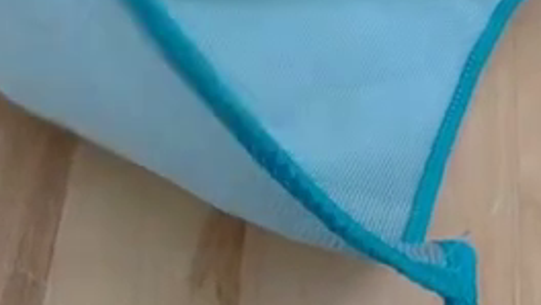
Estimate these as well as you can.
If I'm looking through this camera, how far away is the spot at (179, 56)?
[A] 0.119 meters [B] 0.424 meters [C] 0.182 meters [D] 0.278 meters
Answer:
[C]
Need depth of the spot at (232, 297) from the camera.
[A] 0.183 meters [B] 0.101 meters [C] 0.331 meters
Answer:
[A]
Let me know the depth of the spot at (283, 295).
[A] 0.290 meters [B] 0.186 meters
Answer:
[B]
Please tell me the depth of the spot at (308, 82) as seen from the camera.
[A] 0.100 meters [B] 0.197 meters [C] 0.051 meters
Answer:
[B]
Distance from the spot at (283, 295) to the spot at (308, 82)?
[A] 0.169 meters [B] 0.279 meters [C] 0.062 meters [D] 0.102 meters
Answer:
[C]
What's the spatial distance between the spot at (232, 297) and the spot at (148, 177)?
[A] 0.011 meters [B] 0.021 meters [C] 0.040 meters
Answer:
[C]
